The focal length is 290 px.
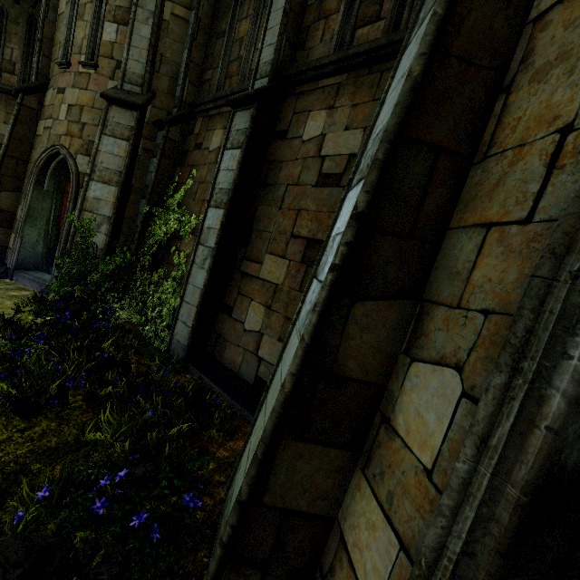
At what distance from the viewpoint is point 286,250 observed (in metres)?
4.91

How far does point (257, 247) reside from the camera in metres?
5.38

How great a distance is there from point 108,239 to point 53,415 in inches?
197

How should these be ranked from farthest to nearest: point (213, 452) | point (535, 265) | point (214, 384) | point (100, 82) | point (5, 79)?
point (5, 79) → point (100, 82) → point (214, 384) → point (213, 452) → point (535, 265)

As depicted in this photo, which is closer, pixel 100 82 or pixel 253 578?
pixel 253 578

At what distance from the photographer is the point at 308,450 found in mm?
2059

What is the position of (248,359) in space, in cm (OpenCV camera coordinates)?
(-72, 121, 504)

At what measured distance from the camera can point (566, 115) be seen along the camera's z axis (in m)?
1.36

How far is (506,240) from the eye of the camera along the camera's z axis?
1.46 metres

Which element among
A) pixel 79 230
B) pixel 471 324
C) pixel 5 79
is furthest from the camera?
pixel 5 79

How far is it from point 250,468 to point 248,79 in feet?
24.7

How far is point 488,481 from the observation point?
1.16 metres

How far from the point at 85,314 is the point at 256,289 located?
369cm

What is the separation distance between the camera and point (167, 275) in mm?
7383

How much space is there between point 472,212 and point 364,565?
87.3 inches

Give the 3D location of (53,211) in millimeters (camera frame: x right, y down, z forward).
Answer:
(-7297, -2414, 8930)

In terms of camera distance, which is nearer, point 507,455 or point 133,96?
point 507,455

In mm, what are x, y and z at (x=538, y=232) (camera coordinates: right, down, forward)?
(1127, -261, 1313)

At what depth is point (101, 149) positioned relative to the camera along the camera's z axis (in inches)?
286

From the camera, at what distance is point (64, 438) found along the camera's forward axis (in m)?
3.14

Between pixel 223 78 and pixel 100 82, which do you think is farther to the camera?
pixel 100 82

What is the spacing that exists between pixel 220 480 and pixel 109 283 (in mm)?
6183

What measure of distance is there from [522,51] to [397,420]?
2375 mm
